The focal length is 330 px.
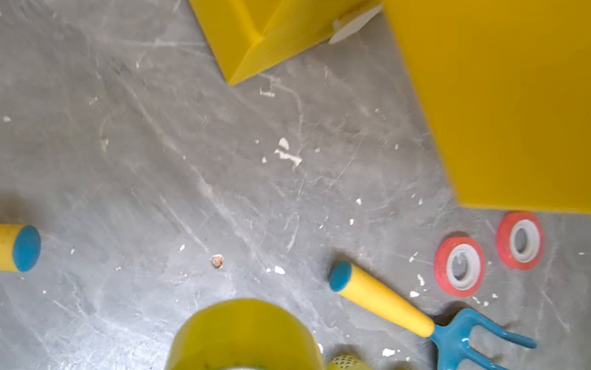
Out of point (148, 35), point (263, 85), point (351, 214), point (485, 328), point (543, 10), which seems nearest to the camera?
point (543, 10)

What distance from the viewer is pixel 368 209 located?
0.31 m

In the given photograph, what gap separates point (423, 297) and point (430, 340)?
0.128 ft

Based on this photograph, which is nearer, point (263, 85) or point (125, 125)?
point (125, 125)

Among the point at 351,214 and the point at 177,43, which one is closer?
the point at 177,43

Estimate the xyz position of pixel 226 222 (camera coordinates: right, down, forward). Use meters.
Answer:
(-0.055, 0.028, 0.251)

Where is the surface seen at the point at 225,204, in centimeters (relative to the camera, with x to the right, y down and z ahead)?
(-5.6, 1.4, 25.2)

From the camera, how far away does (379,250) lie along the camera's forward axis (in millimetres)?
309

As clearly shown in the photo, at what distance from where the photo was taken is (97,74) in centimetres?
21.8

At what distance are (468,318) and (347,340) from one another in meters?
0.12

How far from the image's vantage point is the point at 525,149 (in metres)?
0.11

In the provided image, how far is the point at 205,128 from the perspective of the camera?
24.9cm

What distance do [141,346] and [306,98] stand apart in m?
0.22

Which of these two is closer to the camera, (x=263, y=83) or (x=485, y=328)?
(x=263, y=83)

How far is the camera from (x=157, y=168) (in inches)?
9.11

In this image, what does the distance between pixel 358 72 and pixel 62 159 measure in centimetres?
24.8

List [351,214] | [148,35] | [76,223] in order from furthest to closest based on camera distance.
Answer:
1. [351,214]
2. [148,35]
3. [76,223]

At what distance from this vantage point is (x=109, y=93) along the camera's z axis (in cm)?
22.1

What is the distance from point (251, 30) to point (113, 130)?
0.12 meters

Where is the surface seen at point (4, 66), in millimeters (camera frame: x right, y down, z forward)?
(-192, -74, 193)

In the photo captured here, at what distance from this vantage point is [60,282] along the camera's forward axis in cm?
19.8

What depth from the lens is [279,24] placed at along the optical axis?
0.594 ft

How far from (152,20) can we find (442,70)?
208 mm
